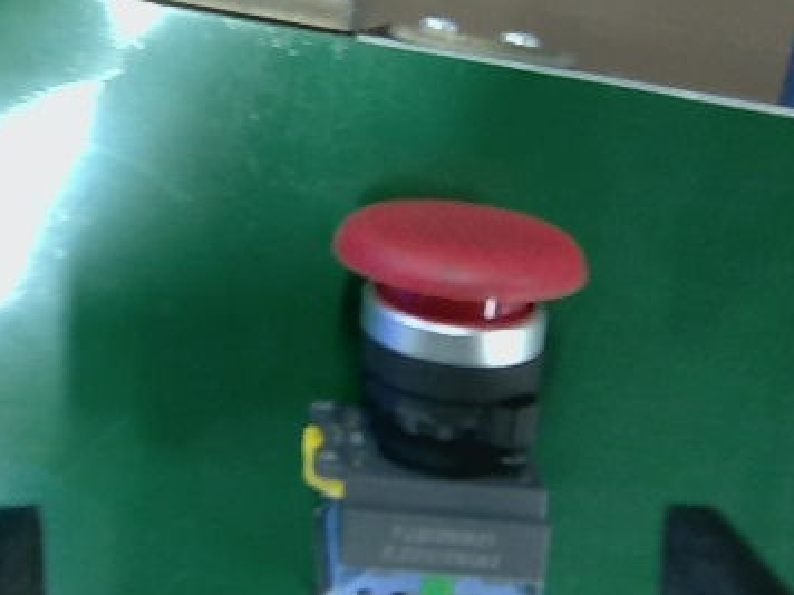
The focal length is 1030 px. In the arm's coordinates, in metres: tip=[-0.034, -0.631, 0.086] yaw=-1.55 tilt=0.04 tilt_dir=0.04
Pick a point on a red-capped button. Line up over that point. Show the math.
Red-capped button: pixel (462, 252)
Where the gripper would land: (359, 510)
Gap right in the image: about 0.018 m
Gap up in the image: about 0.040 m
Image right, in the arm's axes = (cos(yaw), sin(yaw)) = (cos(-1.55), sin(-1.55)) = (0.021, -1.000)
Image up, in the arm's axes = (-sin(yaw), cos(yaw)) = (1.000, 0.021)
Move = gap right * image right + gap up * image up = 0.018 * (0.021, -1.000) + 0.040 * (1.000, 0.021) = (0.040, -0.017) m
Goal = tip + move = (-0.034, -0.631) + (0.040, -0.017) = (0.006, -0.648) m
Distance to move = sqrt(0.040^2 + (-0.017)^2) = 0.043 m
Lined up already (within 0.02 m)? 0.043 >= 0.02, so no
